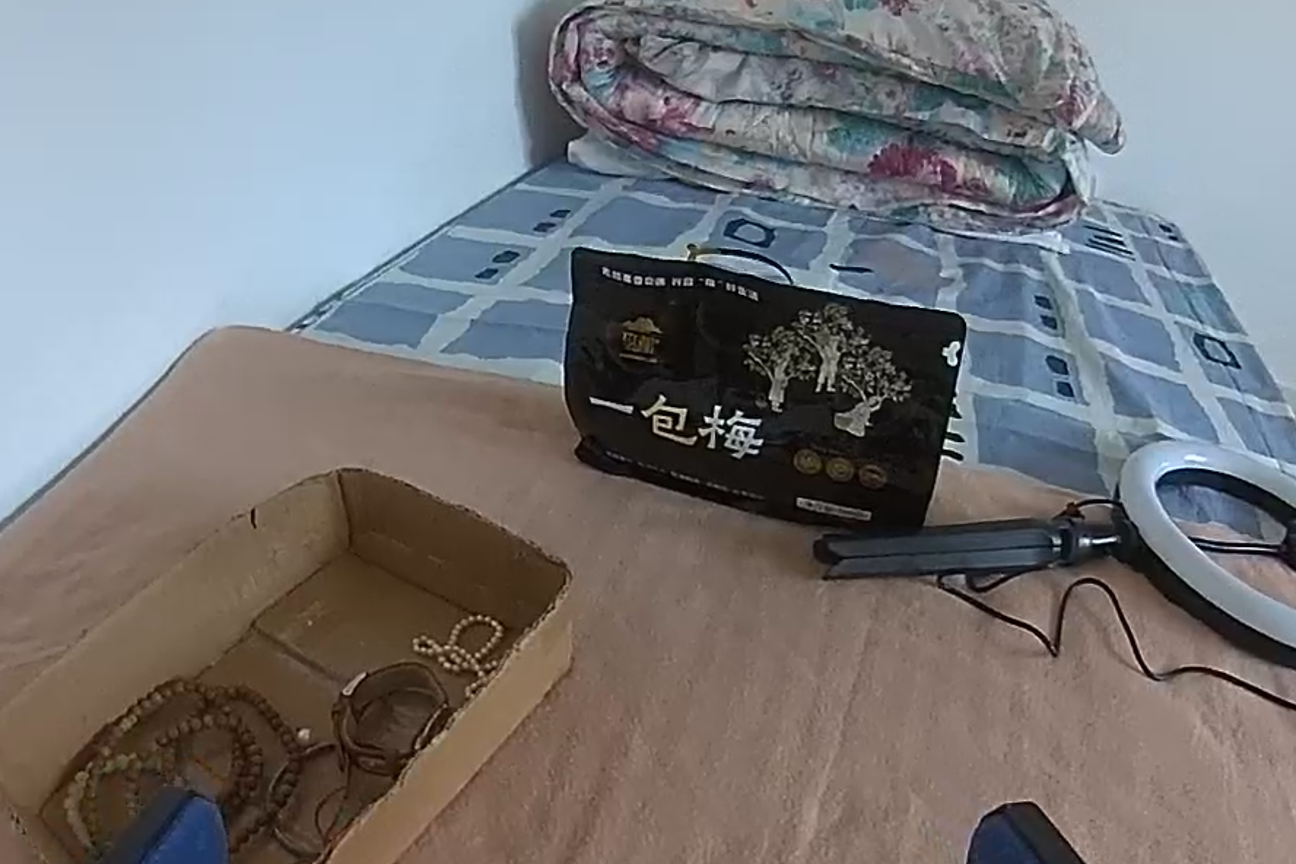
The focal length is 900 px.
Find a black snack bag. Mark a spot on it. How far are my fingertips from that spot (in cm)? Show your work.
Where the fingertips would meet: pixel (595, 780), depth ≈ 12.9 cm
Black snack bag: pixel (755, 393), depth ≈ 52.0 cm
Forward = object depth - fingertip depth = 52.0 - 12.9 = 39.1 cm
Right of the fingertips ≈ 9.8 cm
Down from the fingertips ≈ -11.9 cm
Straight-line distance = sqrt(forward^2 + right^2 + down^2) = sqrt(39.1^2 + 9.8^2 + (-11.9)^2) = 42.0 cm
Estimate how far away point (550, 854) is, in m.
0.37
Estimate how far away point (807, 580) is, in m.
0.51
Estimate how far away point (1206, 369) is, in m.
0.81
